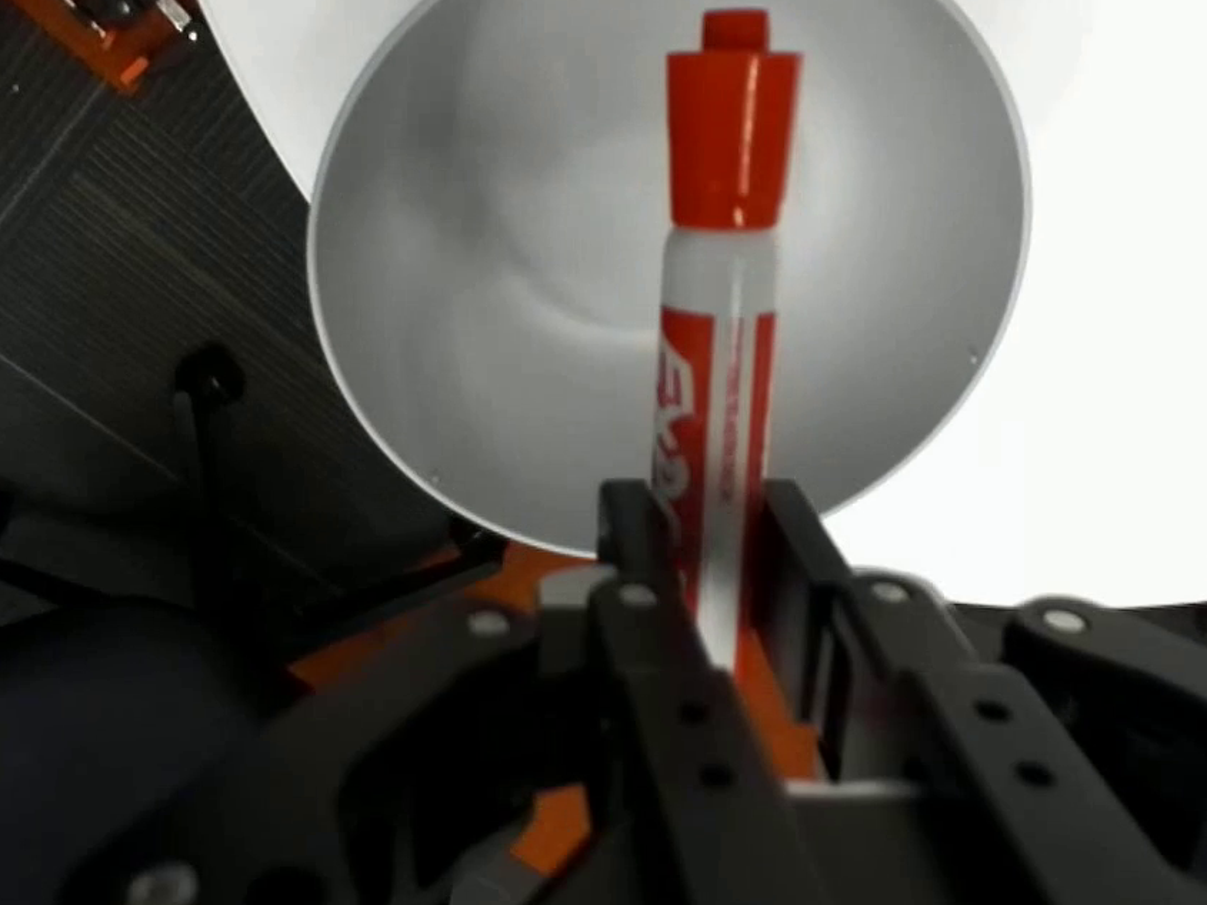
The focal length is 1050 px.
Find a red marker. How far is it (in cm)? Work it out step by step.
Position in the image: (723, 276)
Opposite edges: (659, 333), (776, 343)
Span in the image = sqrt((776 - 659)^2 + (343 - 333)^2) = 117 px
Real span: about 1.7 cm
Depth = focal length * real span / span in the image = 1050 * 1.7 / 117 = 15.3 cm
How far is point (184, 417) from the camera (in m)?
1.09
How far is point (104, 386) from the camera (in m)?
1.19
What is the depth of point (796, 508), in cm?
15.5
